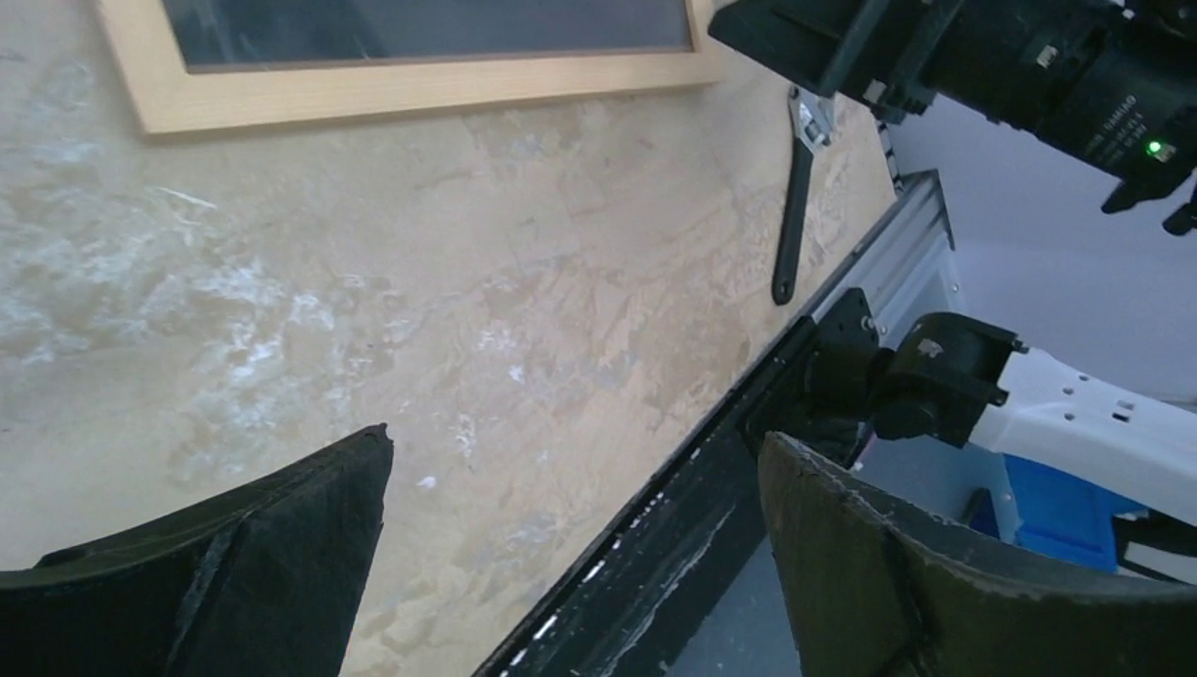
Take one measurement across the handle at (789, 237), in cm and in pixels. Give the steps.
Real size ≈ 13.3 cm
Opposite edges: (781, 305), (802, 144)
Size in the image = √((802 − 781)² + (305 − 144)²) = 162 px
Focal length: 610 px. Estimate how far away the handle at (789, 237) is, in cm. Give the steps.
Distance = focal length × real size ÷ size in the image = 610 × 13.3 ÷ 162 = 50.1 cm
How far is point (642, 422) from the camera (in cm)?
40.8
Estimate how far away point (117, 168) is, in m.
0.233
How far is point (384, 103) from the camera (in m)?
0.282
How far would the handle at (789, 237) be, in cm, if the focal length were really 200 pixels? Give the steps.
Distance = focal length × real size ÷ size in the image = 200 × 13.3 ÷ 162 = 16.4 cm
